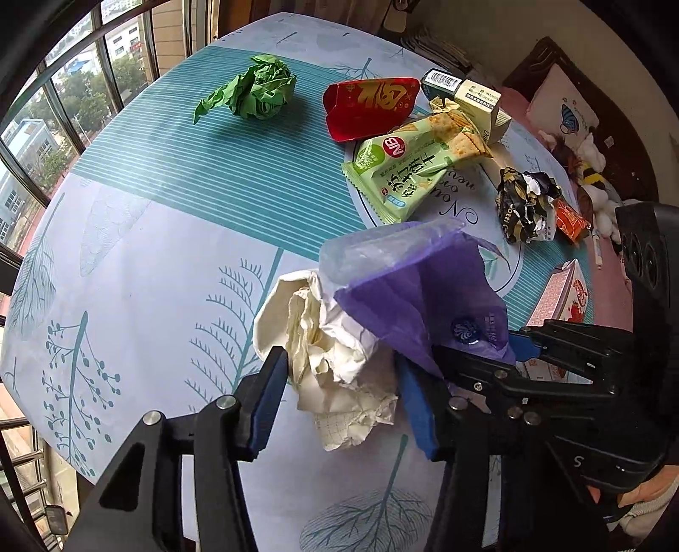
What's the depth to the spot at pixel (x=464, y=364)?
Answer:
11.5 centimeters.
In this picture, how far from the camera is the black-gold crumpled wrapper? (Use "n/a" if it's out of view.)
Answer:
18.6 centimeters.
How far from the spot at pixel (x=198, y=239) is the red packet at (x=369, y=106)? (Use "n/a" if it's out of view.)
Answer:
16.6 centimeters.
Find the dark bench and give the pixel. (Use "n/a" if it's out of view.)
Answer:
n/a
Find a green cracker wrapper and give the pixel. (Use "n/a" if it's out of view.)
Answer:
(x=408, y=166)
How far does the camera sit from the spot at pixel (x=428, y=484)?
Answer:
14.0 centimeters.
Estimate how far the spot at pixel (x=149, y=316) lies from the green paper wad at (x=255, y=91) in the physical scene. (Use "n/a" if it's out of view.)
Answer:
16.4 centimeters.
